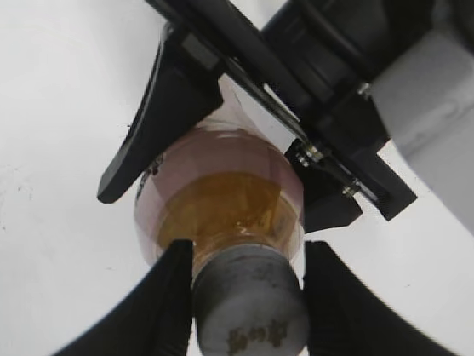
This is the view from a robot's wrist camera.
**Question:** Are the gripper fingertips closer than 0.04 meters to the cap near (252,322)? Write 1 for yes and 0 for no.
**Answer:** 1

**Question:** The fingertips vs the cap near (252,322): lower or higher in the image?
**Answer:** higher

